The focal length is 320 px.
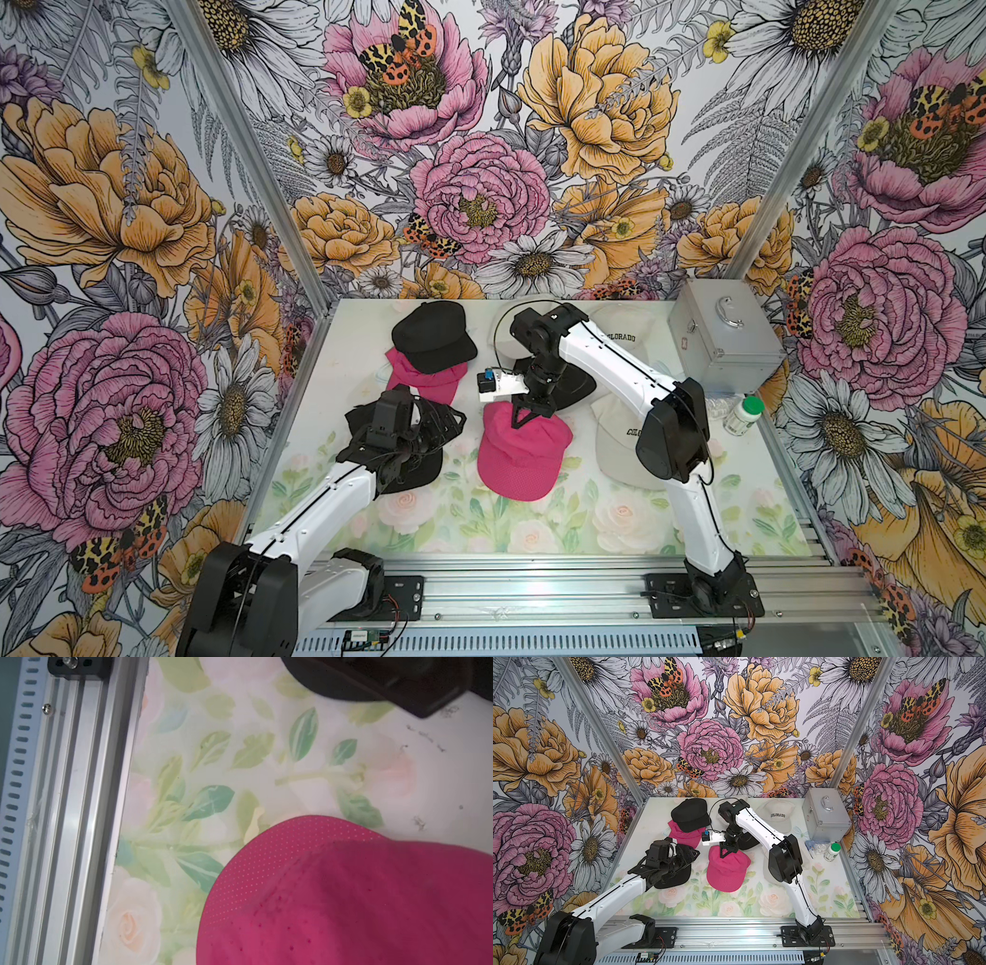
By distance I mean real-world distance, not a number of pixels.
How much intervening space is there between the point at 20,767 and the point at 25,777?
0.013 m

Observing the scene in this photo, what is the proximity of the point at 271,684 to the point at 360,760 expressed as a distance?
91 millimetres

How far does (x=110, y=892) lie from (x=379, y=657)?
28.3 centimetres

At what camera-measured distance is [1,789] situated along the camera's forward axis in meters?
0.367

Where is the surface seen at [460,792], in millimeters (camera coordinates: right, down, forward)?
(139, -11, 197)

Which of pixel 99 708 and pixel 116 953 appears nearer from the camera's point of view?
pixel 116 953

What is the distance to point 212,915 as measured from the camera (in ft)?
0.791

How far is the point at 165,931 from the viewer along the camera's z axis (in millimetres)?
266

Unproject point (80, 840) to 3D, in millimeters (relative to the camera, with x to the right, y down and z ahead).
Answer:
(-157, 28, 318)

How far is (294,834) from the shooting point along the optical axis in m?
0.223

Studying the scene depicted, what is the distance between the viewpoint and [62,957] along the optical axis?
30.7cm

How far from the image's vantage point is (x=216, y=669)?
282 millimetres

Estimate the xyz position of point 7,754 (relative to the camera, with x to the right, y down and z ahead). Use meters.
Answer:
(-0.252, -0.052, 0.370)

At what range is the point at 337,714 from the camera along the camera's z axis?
23.6 cm

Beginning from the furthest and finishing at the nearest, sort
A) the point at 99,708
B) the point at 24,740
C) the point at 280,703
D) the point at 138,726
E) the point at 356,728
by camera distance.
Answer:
the point at 24,740 > the point at 99,708 > the point at 138,726 > the point at 280,703 > the point at 356,728

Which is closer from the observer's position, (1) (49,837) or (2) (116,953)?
(2) (116,953)

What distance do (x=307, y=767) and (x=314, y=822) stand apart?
0.139 ft

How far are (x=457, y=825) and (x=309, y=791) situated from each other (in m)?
0.100

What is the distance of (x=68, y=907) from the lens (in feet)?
1.026

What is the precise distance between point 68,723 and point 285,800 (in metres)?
0.238

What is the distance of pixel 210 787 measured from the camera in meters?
0.268

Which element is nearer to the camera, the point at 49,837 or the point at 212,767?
the point at 212,767

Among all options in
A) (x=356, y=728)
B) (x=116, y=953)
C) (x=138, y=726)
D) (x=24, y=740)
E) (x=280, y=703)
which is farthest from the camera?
(x=24, y=740)
